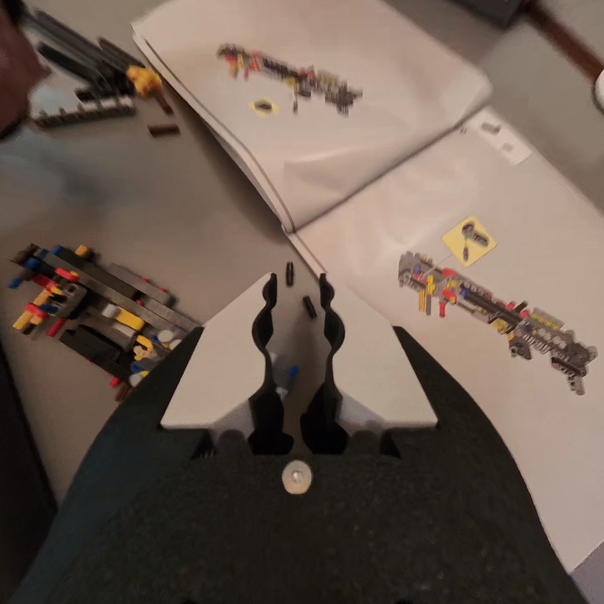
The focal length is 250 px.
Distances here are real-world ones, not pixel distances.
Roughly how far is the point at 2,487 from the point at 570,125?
18.40 inches

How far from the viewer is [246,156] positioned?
17.1 cm

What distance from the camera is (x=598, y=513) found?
14.9 centimetres

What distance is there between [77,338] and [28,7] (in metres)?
0.340

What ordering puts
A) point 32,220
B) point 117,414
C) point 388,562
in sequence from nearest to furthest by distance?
point 388,562 < point 117,414 < point 32,220

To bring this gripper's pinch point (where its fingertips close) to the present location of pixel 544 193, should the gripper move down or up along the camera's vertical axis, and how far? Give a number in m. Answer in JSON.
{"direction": "up", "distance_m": 0.065}

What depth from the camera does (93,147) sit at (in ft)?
0.709

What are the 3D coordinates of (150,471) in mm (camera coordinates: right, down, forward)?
(-32, 36, 54)

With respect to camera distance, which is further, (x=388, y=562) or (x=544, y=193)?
(x=544, y=193)

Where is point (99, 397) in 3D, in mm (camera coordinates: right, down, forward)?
(-141, 66, 176)

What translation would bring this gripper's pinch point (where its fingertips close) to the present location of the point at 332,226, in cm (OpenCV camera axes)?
(2.3, -4.2, 3.8)

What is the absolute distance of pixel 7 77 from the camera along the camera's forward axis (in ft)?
0.404

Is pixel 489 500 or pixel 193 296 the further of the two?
pixel 193 296

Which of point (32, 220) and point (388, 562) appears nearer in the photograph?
point (388, 562)

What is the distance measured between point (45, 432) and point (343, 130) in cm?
29.9

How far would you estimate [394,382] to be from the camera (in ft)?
0.240

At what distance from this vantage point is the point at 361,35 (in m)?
0.220

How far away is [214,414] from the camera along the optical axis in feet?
0.213

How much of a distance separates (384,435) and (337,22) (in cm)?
32.6

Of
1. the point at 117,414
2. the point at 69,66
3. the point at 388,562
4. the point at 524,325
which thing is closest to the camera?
the point at 388,562

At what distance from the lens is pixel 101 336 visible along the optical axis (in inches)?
7.05

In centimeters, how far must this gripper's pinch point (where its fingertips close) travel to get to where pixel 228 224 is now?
8.6

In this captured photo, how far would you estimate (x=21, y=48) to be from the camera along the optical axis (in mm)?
123

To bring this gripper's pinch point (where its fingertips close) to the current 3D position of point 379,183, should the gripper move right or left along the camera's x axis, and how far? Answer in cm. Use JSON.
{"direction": "right", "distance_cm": 6.0}

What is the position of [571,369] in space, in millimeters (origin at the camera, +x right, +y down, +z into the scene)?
(176, 44, 166)

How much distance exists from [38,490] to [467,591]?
235mm

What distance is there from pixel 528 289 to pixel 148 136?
320 millimetres
